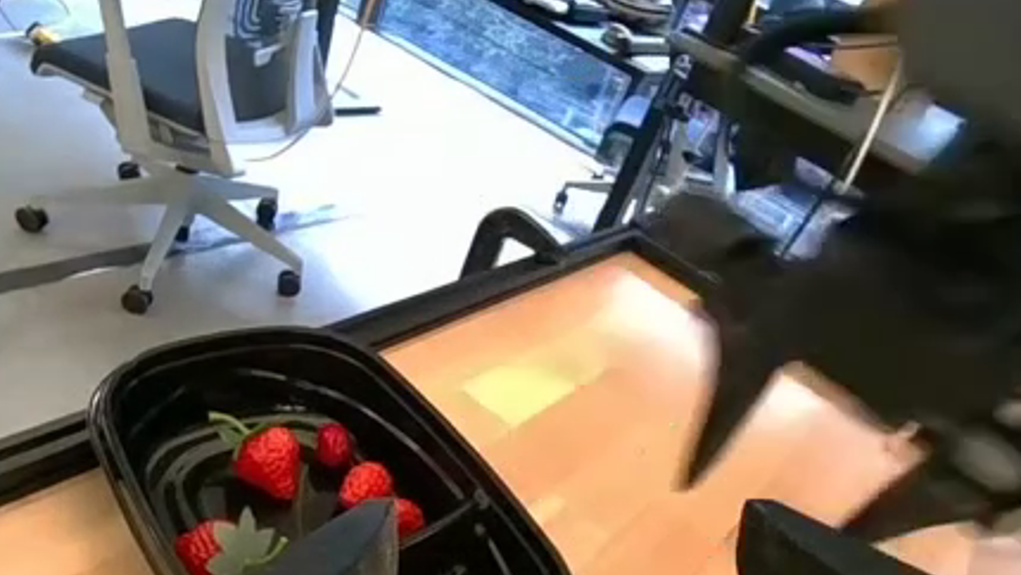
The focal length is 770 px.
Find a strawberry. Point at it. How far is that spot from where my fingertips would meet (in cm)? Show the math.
Where the fingertips would meet: pixel (558, 537), depth ≈ 11.0 cm
Strawberry: pixel (271, 450), depth ≈ 37.3 cm
Forward = object depth − fingertip depth = 37.3 − 11.0 = 26.3 cm
Right of the fingertips ≈ -11.4 cm
Down from the fingertips ≈ 0.4 cm
Distance = √(forward² + right² + down²) = √(26.3² + (-11.4)² + 0.4²) = 28.7 cm
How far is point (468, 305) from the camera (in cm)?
57.5
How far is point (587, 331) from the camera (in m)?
0.623
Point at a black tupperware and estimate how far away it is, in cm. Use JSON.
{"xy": [483, 564], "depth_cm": 35.9}
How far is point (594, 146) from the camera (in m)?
3.571
